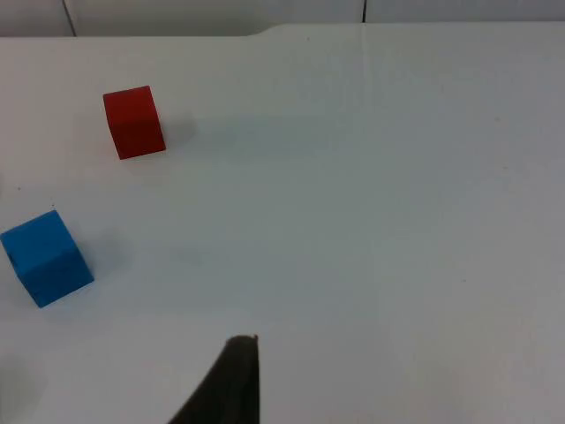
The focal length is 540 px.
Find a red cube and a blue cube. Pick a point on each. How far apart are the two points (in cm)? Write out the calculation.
Red cube: at (133, 120), depth ~ 53.5 cm
Blue cube: at (47, 257), depth ~ 42.9 cm
Gap across the image ~ 13.5 cm
Depth gap = 53.5 - 42.9 = 10.6 cm
Straight-line distance = sqrt(gap across the image**2 + depth gap**2) = sqrt(13.5**2 + 10.6**2) = 17.2 cm
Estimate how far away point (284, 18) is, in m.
0.733
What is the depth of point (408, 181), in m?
0.537
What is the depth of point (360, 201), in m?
0.522
